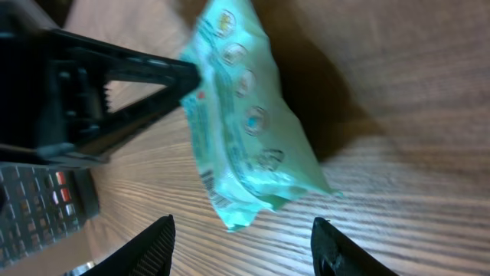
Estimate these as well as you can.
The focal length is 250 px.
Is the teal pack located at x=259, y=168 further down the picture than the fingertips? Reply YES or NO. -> NO
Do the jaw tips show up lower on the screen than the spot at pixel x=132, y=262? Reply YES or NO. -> NO
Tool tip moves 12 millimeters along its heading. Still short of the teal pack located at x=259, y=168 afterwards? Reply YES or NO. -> YES
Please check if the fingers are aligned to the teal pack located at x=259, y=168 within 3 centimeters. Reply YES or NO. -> YES
